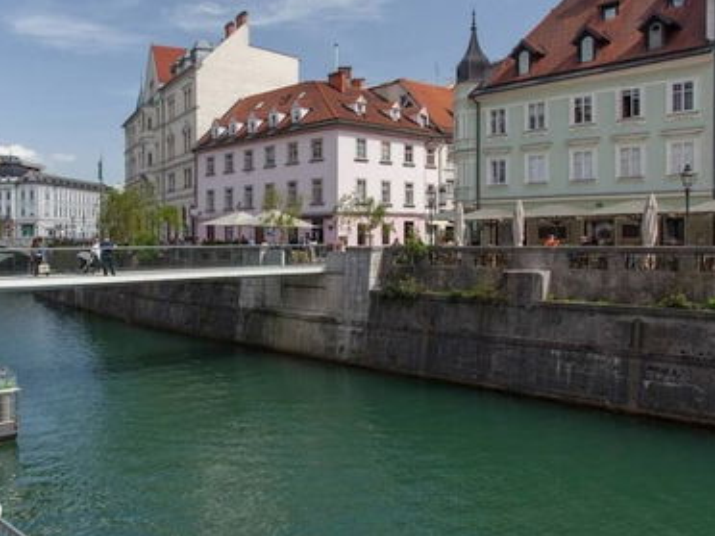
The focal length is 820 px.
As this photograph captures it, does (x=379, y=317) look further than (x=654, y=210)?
Yes

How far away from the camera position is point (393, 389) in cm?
3137

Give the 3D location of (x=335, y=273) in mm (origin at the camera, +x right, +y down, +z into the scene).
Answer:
(-1065, 240, 37162)

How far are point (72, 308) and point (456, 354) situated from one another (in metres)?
36.9

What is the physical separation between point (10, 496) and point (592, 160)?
31.5 m

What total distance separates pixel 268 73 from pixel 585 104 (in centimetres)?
3781

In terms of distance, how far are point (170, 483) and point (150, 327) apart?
30.2 meters

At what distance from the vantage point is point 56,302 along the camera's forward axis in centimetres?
6297

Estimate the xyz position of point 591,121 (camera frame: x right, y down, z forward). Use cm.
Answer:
(1101, -704, 4068)

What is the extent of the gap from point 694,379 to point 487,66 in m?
28.8

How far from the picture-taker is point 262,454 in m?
22.1

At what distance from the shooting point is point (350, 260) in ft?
121

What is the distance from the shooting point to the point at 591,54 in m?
41.0

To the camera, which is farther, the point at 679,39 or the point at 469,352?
the point at 679,39

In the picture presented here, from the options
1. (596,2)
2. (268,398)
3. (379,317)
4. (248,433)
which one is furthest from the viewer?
(596,2)

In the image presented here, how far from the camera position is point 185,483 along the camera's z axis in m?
19.4

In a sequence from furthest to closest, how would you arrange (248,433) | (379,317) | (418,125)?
(418,125), (379,317), (248,433)

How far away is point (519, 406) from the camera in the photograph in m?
28.6

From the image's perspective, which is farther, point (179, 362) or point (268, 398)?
point (179, 362)

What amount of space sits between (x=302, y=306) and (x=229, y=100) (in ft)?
116

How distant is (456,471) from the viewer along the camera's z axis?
2105cm

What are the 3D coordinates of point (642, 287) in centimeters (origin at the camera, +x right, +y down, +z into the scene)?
(921, 58, 2836)

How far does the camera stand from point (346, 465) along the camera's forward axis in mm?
21281
